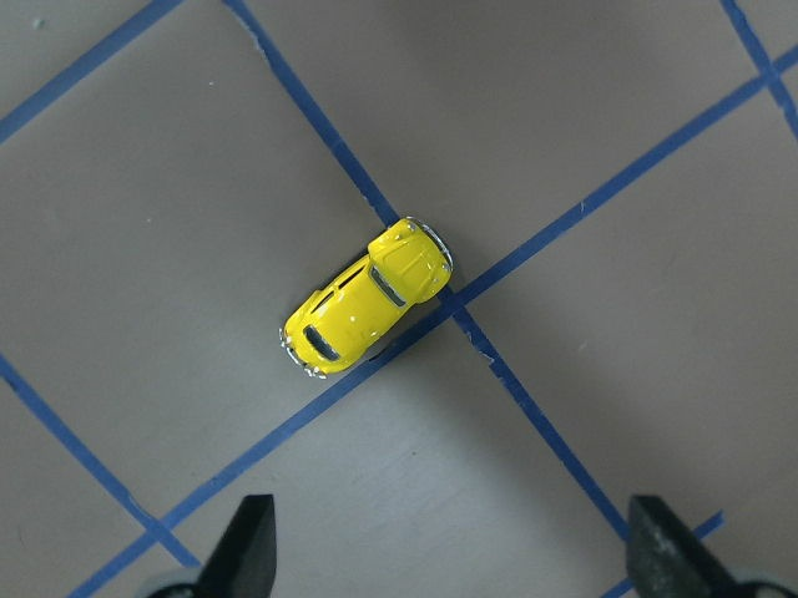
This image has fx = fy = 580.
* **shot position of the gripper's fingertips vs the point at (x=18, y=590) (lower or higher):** Higher.
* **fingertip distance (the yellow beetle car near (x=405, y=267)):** 6.7 inches.
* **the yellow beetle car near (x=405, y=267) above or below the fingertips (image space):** Above.
